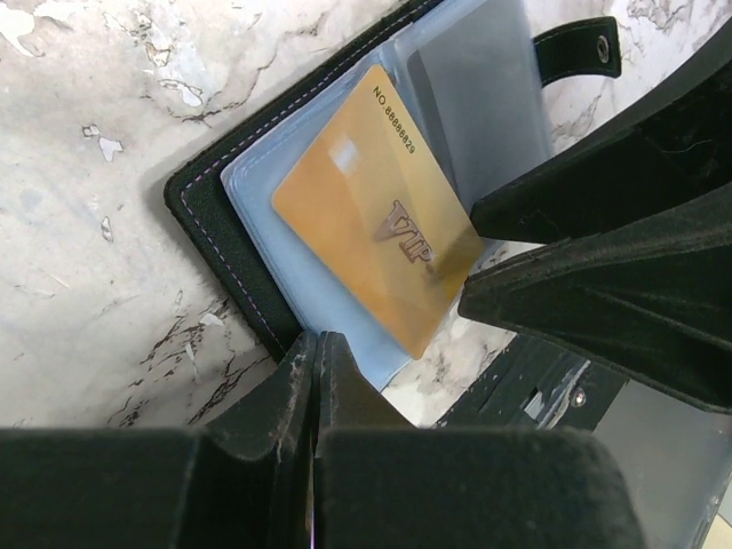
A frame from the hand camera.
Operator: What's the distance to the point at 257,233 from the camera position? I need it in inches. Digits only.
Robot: 5.0
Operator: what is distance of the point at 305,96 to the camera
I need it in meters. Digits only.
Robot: 0.135
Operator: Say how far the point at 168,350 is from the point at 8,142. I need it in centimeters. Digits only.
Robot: 5.8
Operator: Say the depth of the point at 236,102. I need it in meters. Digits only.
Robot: 0.126
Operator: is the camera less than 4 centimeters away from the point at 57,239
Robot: no
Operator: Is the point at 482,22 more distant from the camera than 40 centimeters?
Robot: no
